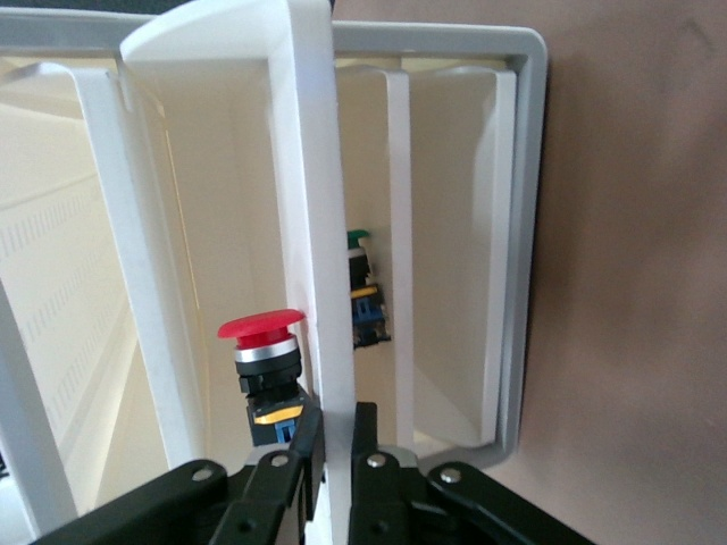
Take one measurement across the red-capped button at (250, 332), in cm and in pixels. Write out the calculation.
True size ~ 2.8 cm
Endpoints: (224, 338), (296, 322)
Size in the image = sqrt((296 - 224)**2 + (338 - 322)**2) = 74 px
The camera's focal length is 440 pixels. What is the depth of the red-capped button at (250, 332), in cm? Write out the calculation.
Distance = focal length * true size / size in the image = 440 * 2.8 / 74 = 16.6 cm
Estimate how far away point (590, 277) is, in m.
0.24
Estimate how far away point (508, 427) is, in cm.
31.1
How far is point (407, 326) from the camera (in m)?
0.27
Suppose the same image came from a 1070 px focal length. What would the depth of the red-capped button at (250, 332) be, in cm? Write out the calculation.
Distance = focal length * true size / size in the image = 1070 * 2.8 / 74 = 40.5 cm
